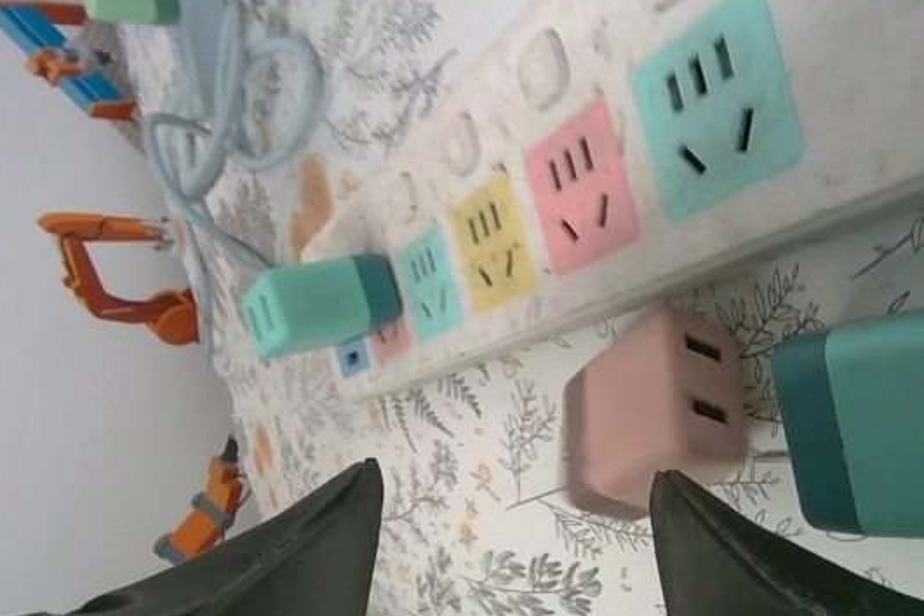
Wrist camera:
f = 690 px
Suppose the image is cut in two down the middle and only the left piece is saved. Is the white power strip in the saved piece?
=> no
If something struck the white power strip on its right as seen in the photo, would the white power strip move toward the middle or the edge of the frame?
=> the middle
